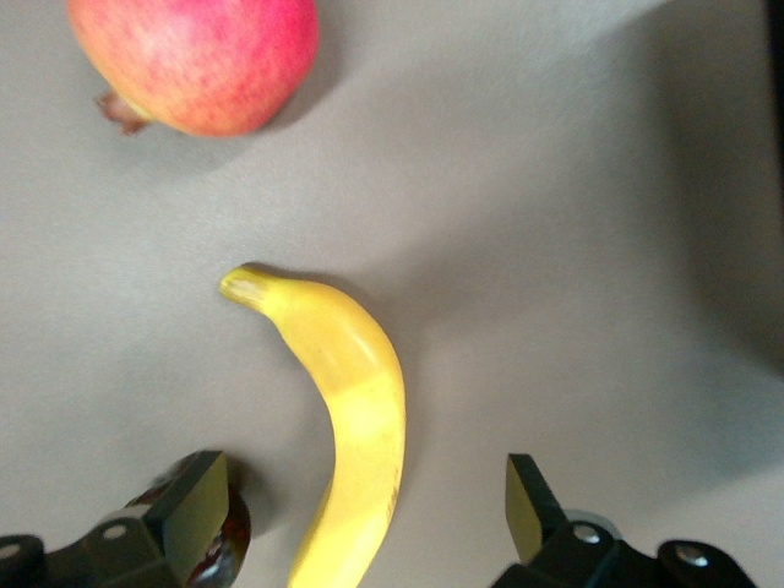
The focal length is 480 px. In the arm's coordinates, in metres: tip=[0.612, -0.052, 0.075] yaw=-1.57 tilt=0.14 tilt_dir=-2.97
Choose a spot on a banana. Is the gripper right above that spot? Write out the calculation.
Banana: at (349, 418)
Going straight down, the gripper lands at: (370, 414)
Gap right in the image ≈ -0.009 m
Gap up in the image ≈ -0.002 m
Image right, in the arm's axes = (cos(yaw), sin(yaw)) = (cos(-1.57), sin(-1.57)) = (0.001, -1.000)
Image up, in the arm's axes = (-sin(yaw), cos(yaw)) = (1.000, 0.001)
Move = gap right × image right + gap up × image up = -0.009 × (0.001, -1.000) + (-0.002) × (1.000, 0.001) = (-0.002, 0.009) m
New position = tip + move = (0.612, -0.052) + (-0.002, 0.009) = (0.610, -0.043) m
Length of the move = √((-0.002)² + 0.009²) = 0.009 m
Lined up (within 0.02 m)? 0.009 < 0.02, so yes
